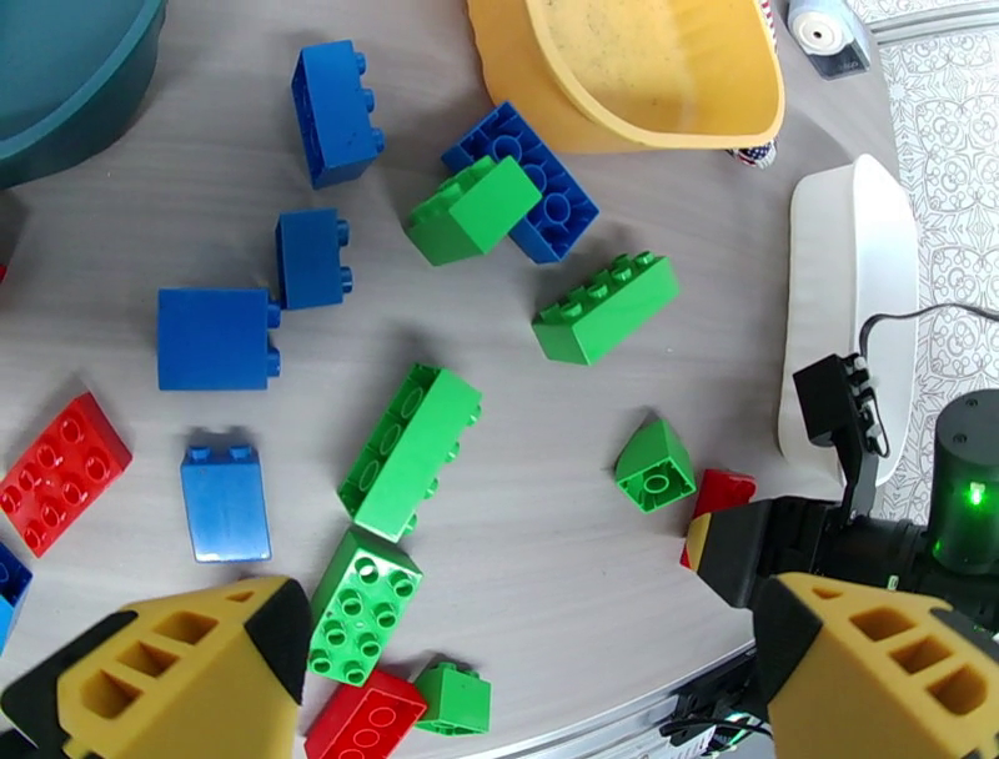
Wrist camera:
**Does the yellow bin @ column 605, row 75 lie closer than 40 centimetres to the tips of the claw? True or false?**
True

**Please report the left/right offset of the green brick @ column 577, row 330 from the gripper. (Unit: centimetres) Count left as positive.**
-2.4

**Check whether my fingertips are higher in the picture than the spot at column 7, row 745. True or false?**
True

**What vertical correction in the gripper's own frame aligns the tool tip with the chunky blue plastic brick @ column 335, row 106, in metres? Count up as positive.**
0.094

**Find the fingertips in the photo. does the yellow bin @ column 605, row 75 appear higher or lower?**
Higher

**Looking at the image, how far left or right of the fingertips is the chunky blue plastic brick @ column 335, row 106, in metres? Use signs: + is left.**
0.063

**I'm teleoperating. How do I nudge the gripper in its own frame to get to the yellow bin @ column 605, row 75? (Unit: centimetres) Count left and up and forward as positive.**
[-4.7, 11.3, 23.0]

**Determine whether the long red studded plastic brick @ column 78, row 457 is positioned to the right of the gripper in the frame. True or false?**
False

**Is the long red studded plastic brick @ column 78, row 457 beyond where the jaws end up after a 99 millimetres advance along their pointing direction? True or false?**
False

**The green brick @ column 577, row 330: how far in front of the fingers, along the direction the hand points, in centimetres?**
13.8

